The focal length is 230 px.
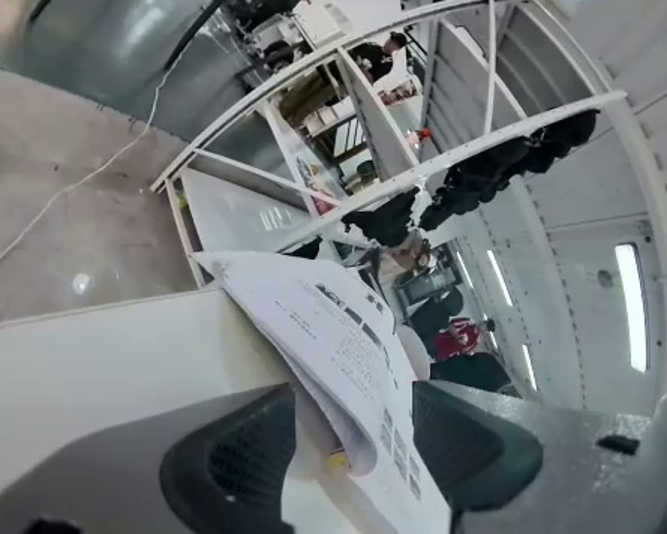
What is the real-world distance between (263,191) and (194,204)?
28.66 inches

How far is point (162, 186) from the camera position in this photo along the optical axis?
0.904 metres

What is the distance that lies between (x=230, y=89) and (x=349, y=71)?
54.97 inches

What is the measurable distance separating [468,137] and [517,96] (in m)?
0.431

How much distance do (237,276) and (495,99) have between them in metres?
0.969

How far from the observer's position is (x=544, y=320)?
9.886 feet

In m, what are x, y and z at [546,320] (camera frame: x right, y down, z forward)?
(3.741, 0.930, 2.957)

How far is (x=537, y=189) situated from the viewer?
2.191 metres

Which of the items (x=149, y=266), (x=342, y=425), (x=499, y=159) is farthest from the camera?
(x=149, y=266)

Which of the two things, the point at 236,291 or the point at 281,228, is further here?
the point at 281,228

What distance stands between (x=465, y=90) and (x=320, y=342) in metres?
1.156

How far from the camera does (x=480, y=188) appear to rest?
749mm

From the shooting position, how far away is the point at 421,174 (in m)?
0.590

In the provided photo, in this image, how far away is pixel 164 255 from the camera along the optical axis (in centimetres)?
84.4

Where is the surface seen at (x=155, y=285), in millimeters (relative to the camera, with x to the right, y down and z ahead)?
(-690, 67, 759)

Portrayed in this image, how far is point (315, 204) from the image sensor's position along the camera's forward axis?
720 millimetres

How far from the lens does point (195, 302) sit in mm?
102

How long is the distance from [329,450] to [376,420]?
37mm

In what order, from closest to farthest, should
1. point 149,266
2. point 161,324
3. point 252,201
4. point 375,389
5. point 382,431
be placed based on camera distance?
1. point 161,324
2. point 375,389
3. point 382,431
4. point 149,266
5. point 252,201

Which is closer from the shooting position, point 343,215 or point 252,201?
point 343,215

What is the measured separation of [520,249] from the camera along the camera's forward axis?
3140mm

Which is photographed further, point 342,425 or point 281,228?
point 281,228

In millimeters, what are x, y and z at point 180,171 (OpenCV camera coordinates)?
(-693, -429, 889)
